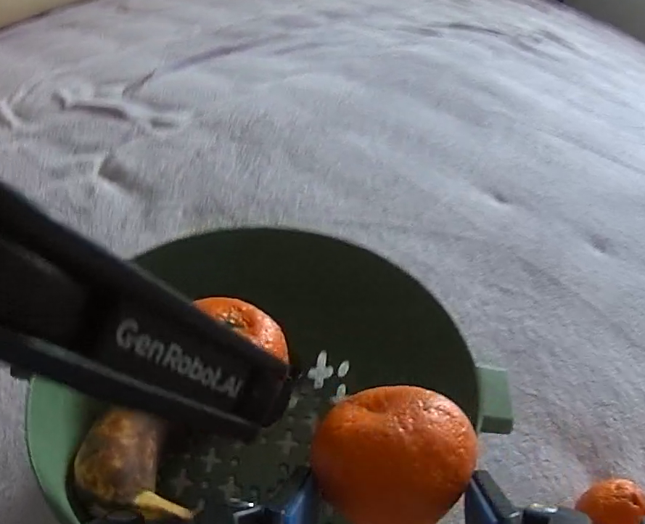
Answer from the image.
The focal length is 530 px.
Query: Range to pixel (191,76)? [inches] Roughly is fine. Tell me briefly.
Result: The range from the camera to pixel (191,76) is 25 in.
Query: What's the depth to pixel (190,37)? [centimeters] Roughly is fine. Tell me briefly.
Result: Pixel (190,37) has a depth from the camera of 75 cm.
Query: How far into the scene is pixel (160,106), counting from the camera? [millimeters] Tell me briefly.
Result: In camera coordinates, pixel (160,106) has a depth of 561 mm.
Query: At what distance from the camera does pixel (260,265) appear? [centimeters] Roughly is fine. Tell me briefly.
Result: From the viewpoint of this photo, pixel (260,265) is 29 cm away.
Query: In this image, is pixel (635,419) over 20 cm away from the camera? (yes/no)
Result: Yes
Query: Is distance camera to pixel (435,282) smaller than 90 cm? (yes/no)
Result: Yes
